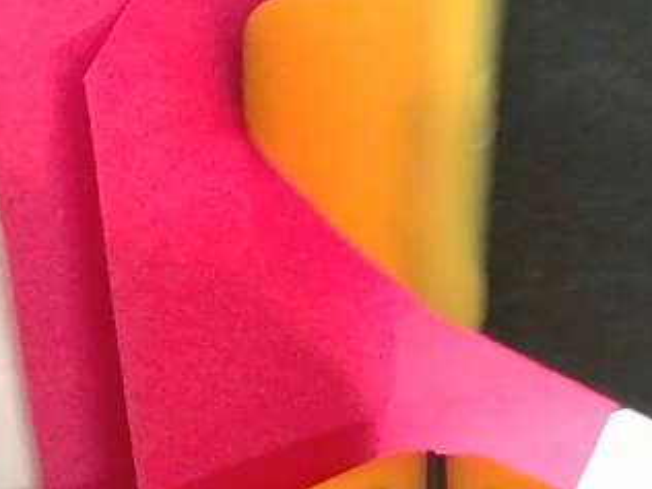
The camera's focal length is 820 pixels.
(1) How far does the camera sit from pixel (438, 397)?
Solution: 112 mm
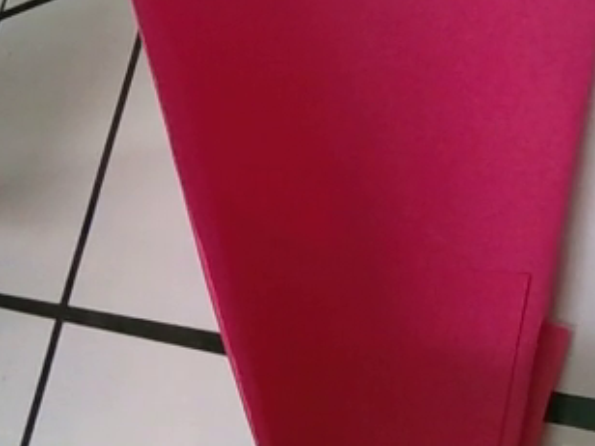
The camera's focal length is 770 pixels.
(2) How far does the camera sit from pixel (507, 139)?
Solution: 113 mm
